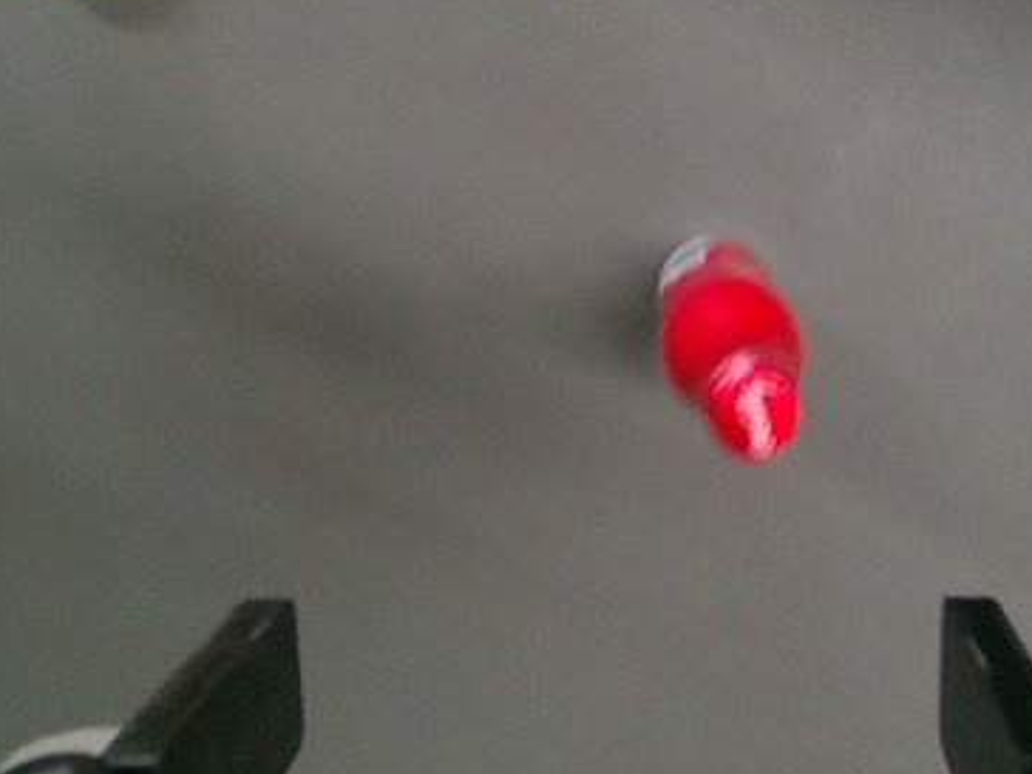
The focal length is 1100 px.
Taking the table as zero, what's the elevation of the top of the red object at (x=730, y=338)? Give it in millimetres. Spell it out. One hundred eighty millimetres.
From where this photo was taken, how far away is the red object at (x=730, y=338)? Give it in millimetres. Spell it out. Three hundred forty-eight millimetres.
